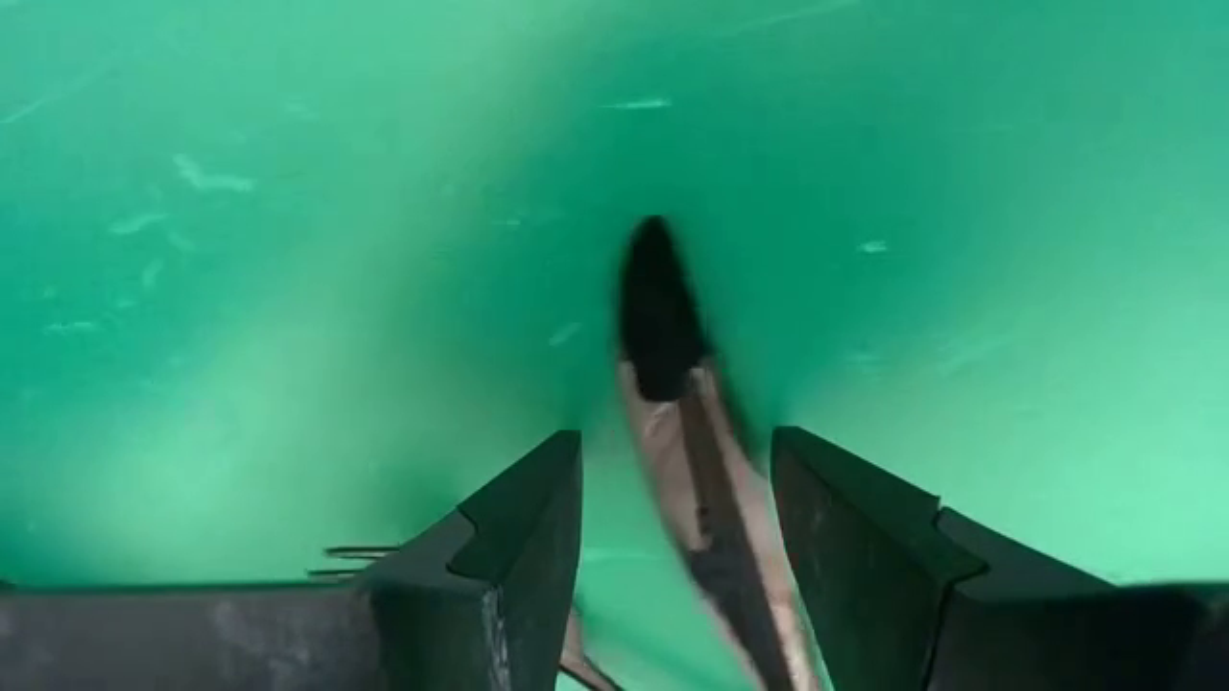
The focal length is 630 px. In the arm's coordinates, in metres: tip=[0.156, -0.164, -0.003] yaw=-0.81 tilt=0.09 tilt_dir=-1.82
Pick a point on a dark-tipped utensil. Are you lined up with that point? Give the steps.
Dark-tipped utensil: at (659, 315)
Going straight down, the gripper lands at: (674, 449)
Gap right in the image ~ -0.003 m
Gap up in the image ~ 0.025 m
Image right, in the arm's axes = (cos(yaw), sin(yaw)) = (cos(-0.81), sin(-0.81)) = (0.689, -0.724)
Image up, in the arm's axes = (-sin(yaw), cos(yaw)) = (0.724, 0.689)
Move = gap right * image right + gap up * image up = -0.003 * (0.689, -0.724) + 0.025 * (0.724, 0.689) = (0.016, 0.019) m
Target = tip + move = (0.156, -0.164) + (0.016, 0.019) = (0.172, -0.145) m
Length of the move = sqrt(0.016**2 + 0.019**2) = 0.025 m
Lined up (within 0.02 m)? 0.025 >= 0.02, so no
